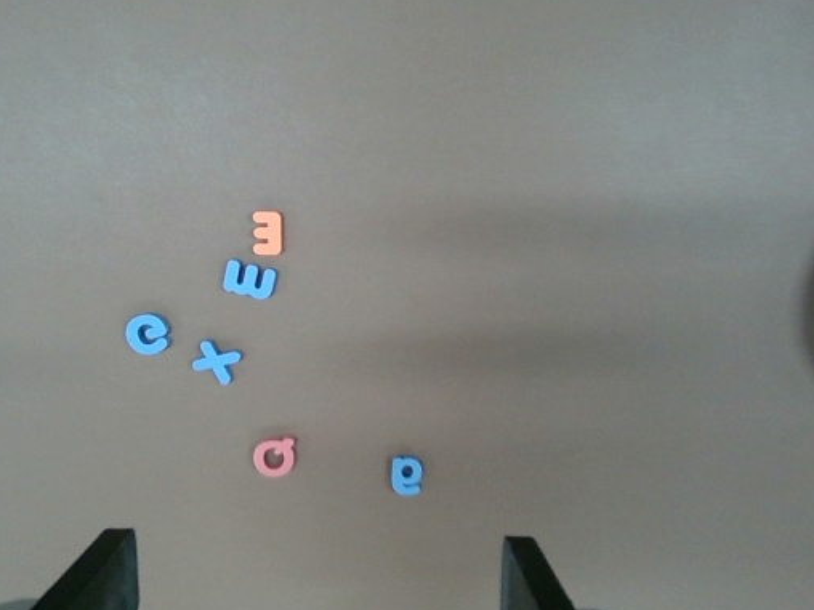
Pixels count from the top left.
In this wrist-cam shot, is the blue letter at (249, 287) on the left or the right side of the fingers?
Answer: left
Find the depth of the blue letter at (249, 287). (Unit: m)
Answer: 0.47 m
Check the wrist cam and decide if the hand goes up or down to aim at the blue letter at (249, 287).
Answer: up
